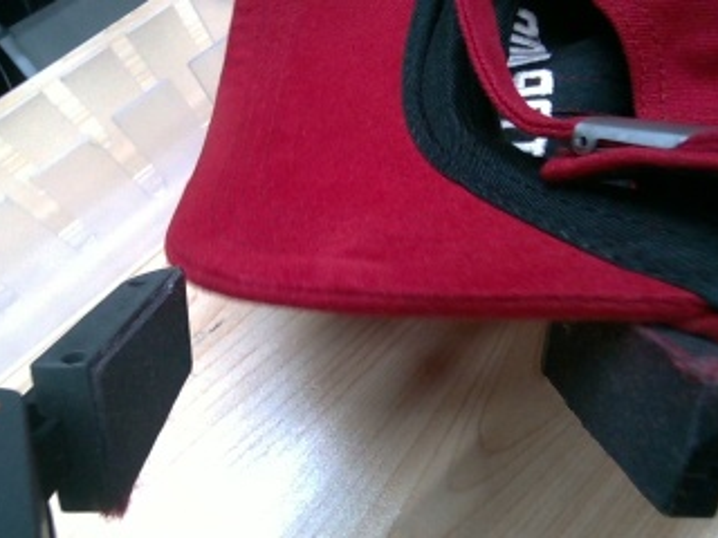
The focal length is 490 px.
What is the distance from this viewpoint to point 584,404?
92mm

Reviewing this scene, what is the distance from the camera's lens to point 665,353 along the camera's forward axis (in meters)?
0.074

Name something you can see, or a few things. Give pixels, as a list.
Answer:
- red cap [339, 169]

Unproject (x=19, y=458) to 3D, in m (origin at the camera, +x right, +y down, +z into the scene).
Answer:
(-0.039, 0.022, 0.053)

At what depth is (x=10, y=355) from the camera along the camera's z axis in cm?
19.6

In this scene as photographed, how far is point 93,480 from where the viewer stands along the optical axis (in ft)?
0.223

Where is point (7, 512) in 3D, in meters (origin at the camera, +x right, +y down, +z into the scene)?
(-0.036, 0.025, 0.046)

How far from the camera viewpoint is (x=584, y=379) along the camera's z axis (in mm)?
92

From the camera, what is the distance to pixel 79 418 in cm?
6.5

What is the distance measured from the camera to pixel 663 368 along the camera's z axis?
7.5cm

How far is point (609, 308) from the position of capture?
80mm
